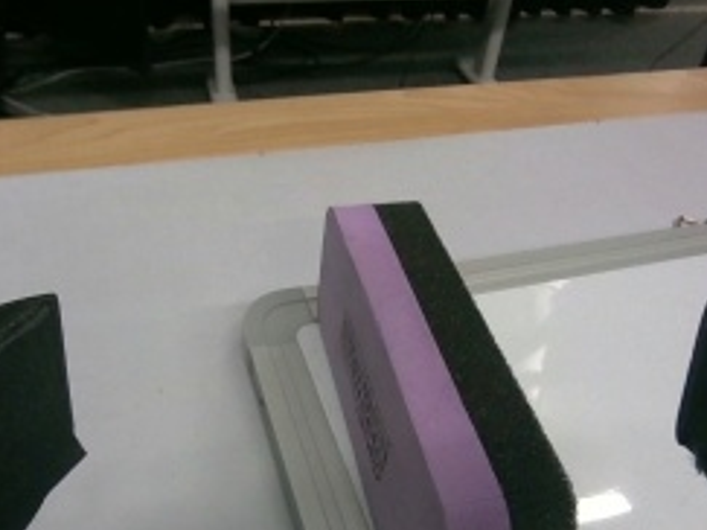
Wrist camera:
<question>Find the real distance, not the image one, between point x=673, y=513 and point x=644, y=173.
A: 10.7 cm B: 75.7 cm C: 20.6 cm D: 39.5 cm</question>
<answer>C: 20.6 cm</answer>
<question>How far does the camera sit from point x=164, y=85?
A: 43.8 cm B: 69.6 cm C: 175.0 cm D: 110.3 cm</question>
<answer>C: 175.0 cm</answer>
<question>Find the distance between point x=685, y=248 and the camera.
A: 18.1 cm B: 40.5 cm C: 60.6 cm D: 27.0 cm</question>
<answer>D: 27.0 cm</answer>
